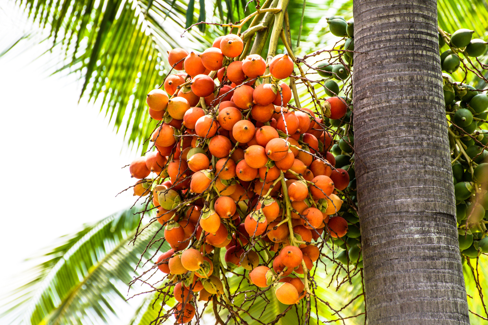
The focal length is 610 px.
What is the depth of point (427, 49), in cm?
112.9
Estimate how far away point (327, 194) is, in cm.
107.3
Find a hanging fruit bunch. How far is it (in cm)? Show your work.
Location: (251, 171)
Opposite edges: (236, 320), (273, 7)
Apparent span = sqrt((273 - 236)**2 + (320 - 7)**2) = 315 px
True span ~ 57.0 cm
Distance from the camera = focal length * true span / apparent span = 610 * 57.0 / 315 = 110.4 cm
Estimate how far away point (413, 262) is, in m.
1.024
